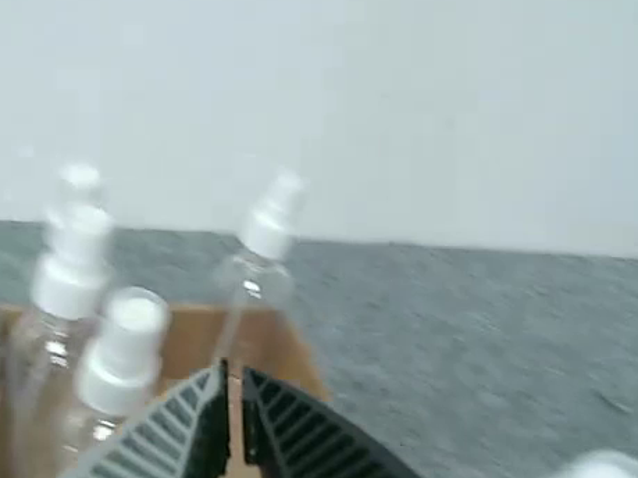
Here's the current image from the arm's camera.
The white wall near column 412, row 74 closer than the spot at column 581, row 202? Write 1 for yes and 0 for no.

1

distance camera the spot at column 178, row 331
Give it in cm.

approx. 39.7 cm

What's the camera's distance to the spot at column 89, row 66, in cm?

approx. 50.0 cm

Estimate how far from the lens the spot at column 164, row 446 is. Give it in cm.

approx. 9.8 cm

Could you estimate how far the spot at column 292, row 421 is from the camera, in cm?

approx. 11.0 cm

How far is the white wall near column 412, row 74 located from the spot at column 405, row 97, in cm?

approx. 2.2 cm

